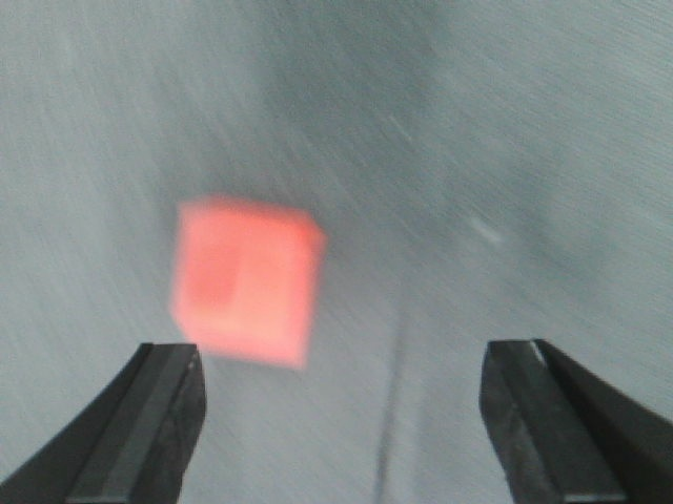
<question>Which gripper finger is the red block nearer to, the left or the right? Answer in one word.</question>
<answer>Left</answer>
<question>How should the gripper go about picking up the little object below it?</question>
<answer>Open the jaws wide enough, line them up with two opposite sides, and close gently.</answer>
<question>If I'm looking through this camera, how far away is the surface at [542, 45]? No need to be exact. Write numbers in words.</question>
<answer>seventeen centimetres</answer>
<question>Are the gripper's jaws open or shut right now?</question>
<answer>The jaws are open, with a wide gap between them.</answer>
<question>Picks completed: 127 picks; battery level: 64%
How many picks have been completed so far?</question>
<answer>127 picks have been completed so far.</answer>
<question>If I'm looking through this camera, how far away is the block at [248, 282]? No need to be exact. Write numbers in words.</question>
<answer>fifteen centimetres</answer>
